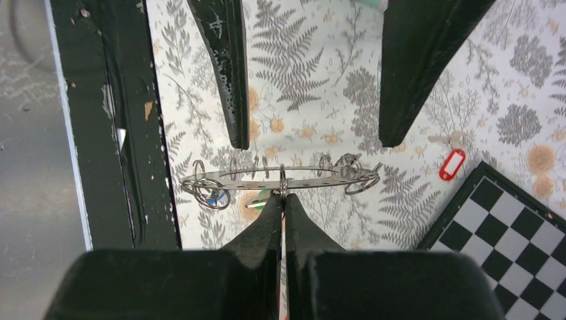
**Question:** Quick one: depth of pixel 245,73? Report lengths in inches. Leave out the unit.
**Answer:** 4.0

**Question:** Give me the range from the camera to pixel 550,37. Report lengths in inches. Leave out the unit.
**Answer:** 15.6

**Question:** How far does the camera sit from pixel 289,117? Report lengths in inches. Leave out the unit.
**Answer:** 15.7

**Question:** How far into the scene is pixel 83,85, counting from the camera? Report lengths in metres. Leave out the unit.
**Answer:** 0.388

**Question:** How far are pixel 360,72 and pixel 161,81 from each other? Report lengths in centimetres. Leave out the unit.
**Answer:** 27.3

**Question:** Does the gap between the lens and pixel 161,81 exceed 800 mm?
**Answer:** No

